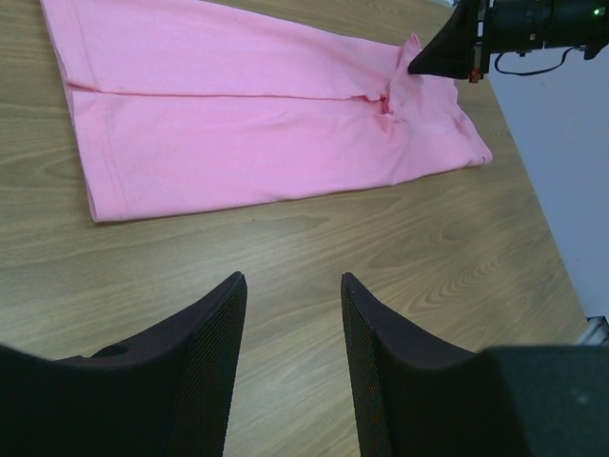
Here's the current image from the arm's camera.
What's the extra depth of the spot at (530, 189) beyond the spot at (314, 291) in inches?
15.0 inches
Can you tell how far the spot at (105, 170) is from the camera in inches?
11.3 inches
how far away is the spot at (294, 187) from the camera in this shot
Answer in inches.
15.4 inches
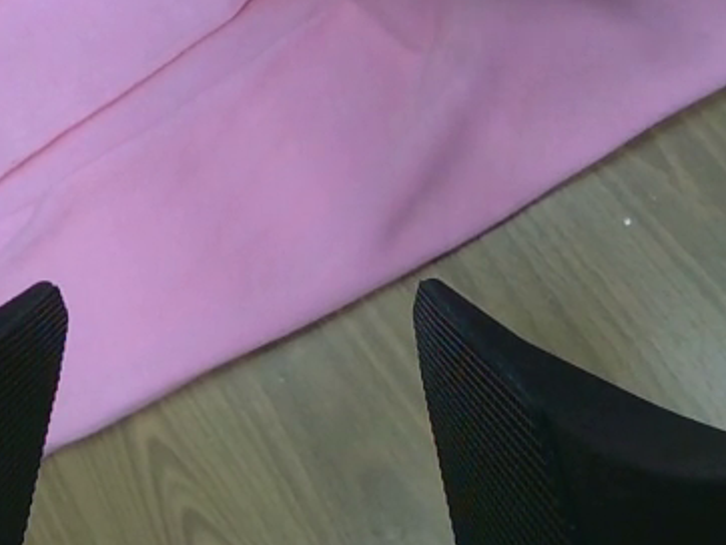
Can you tell how far the spot at (704, 341) is from the camera in inches?
10.1 inches
how far away is the spot at (253, 7) from the camera in this shot
Answer in inches.
11.7 inches
